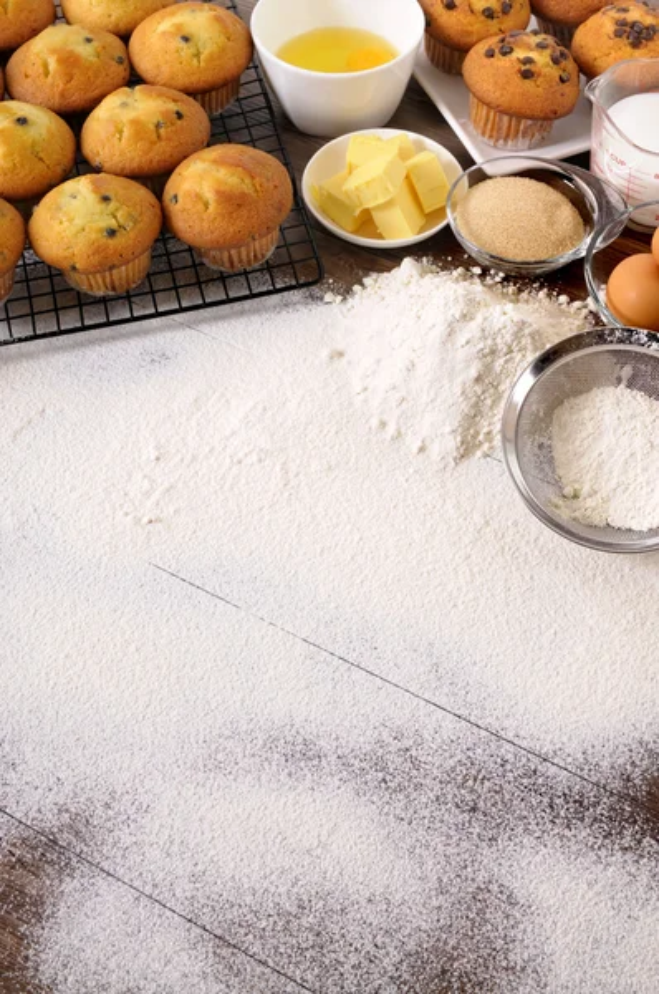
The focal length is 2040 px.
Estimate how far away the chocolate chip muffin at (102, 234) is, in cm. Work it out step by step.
Endpoints: (27, 232), (160, 232)
Actual span ≈ 7.4 cm
Apparent span = 160 - 27 = 133 px
Depth = focal length · actual span / apparent span = 2040 · 7.4 / 133 = 113.5 cm
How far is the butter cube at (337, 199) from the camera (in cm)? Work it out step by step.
Endpoints: (332, 177), (355, 233)
Actual span ≈ 3.5 cm
Apparent span = √((355 - 332)² + (233 - 177)²) = 61 px
Depth = focal length · actual span / apparent span = 2040 · 3.5 / 61 = 117.0 cm
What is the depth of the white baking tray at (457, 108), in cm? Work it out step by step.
Endpoints: (413, 76), (590, 112)
Actual span ≈ 11.0 cm
Apparent span = √((590 - 413)² + (112 - 76)²) = 181 px
Depth = focal length · actual span / apparent span = 2040 · 11.0 / 181 = 124.0 cm
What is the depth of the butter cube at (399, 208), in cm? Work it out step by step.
Endpoints: (406, 179), (385, 239)
Actual span ≈ 3.7 cm
Apparent span = √((406 - 385)² + (239 - 179)²) = 64 px
Depth = focal length · actual span / apparent span = 2040 · 3.7 / 64 = 117.9 cm
